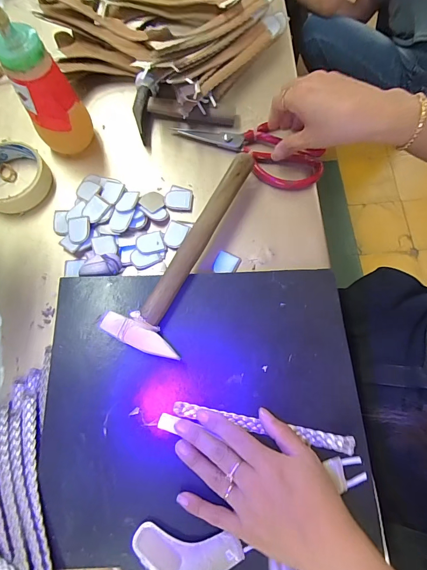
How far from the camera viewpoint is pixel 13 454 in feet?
0.999

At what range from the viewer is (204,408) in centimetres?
31.3

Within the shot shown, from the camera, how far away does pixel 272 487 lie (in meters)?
0.258

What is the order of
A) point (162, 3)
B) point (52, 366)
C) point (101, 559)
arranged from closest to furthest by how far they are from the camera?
point (101, 559) < point (52, 366) < point (162, 3)

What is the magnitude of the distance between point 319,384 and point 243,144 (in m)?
0.307

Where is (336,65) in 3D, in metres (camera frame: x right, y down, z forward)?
(0.385, -0.680, 1.057)

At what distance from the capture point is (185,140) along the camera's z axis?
44.4 cm

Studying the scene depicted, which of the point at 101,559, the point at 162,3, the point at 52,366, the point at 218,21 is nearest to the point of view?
the point at 101,559

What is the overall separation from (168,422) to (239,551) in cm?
12.3

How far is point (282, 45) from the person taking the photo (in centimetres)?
48.8

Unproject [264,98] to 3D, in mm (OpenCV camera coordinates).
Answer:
(70, -252, 460)

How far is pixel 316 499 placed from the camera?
25.3 centimetres

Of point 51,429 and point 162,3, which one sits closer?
point 51,429

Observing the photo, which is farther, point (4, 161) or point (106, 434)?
point (4, 161)

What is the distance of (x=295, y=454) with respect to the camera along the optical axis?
0.911 feet

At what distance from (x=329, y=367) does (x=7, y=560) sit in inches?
13.18

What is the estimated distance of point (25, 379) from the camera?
347mm

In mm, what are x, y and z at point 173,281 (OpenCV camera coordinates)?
(-41, -3, 341)

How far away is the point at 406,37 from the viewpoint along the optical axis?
1005 mm

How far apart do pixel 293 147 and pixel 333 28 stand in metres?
0.915

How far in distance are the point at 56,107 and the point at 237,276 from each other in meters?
0.268

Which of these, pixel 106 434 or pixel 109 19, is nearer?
pixel 106 434

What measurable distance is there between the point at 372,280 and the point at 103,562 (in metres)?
0.443
